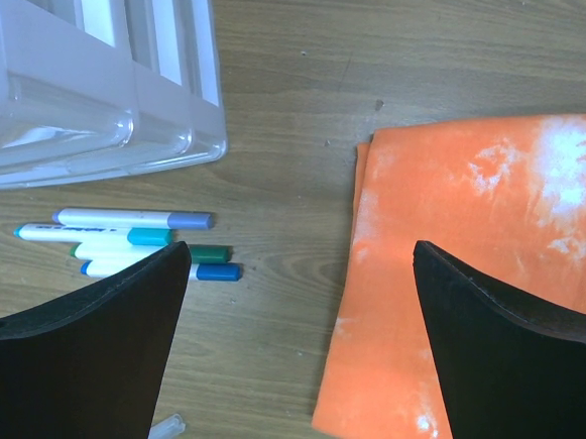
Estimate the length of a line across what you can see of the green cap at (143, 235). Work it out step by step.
Actual span ≈ 3.3 cm
Edges: (127, 235), (171, 237)
Span in the image = √((171 − 127)² + (237 − 235)²) = 44 px
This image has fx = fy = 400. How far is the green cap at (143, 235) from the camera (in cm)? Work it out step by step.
Depth = focal length × actual span / span in the image = 400 × 3.3 / 44 = 30.0 cm
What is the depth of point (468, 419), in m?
0.10
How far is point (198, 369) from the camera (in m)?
0.31
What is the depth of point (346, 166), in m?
0.29
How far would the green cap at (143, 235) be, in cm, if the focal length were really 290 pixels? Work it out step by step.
Depth = focal length × actual span / span in the image = 290 × 3.3 / 44 = 21.8 cm
